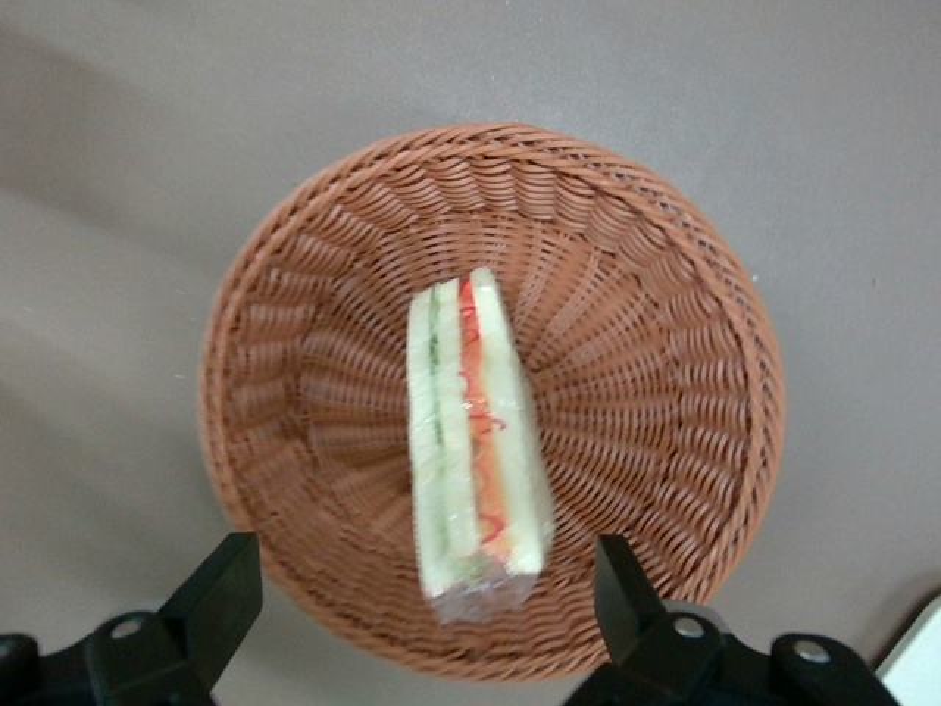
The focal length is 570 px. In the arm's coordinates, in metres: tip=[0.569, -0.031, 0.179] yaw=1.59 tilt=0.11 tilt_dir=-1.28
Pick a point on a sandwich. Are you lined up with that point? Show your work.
Sandwich: pixel (471, 441)
Spot straight below the gripper: (462, 451)
Offset right in the image ≈ 0.004 m
Offset up in the image ≈ 0.003 m
Image right, in the arm's axes = (cos(yaw), sin(yaw)) = (cos(1.59), sin(1.59)) = (-0.019, 1.000)
Image up, in the arm's axes = (-sin(yaw), cos(yaw)) = (-1.000, -0.019)
Move = offset right × image right + offset up × image up = 0.004 × (-0.019, 1.000) + 0.003 × (-1.000, -0.019) = (-0.003, 0.004) m
Target = tip + move = (0.569, -0.031) + (-0.003, 0.004) = (0.566, -0.027) m
Distance to move = √((-0.003)² + 0.004²) = 0.005 m
Lined up (within 0.02 m)? 0.005 < 0.02, so yes
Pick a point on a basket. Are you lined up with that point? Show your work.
Basket: pixel (662, 339)
Spot straight below the gripper: (462, 451)
Offset right in the image ≈ 0.099 m
Offset up in the image ≈ 0.033 m
Image right, in the arm's axes = (cos(yaw), sin(yaw)) = (cos(1.59), sin(1.59)) = (-0.019, 1.000)
Image up, in the arm's axes = (-sin(yaw), cos(yaw)) = (-1.000, -0.019)
Move = offset right × image right + offset up × image up = 0.099 × (-0.019, 1.000) + 0.033 × (-1.000, -0.019) = (-0.035, 0.098) m
Target = tip + move = (0.569, -0.031) + (-0.035, 0.098) = (0.534, 0.067) m
Distance to move = √((-0.035)² + 0.098²) = 0.104 m
Lined up (within 0.02 m)? 0.104 ≥ 0.02, so no
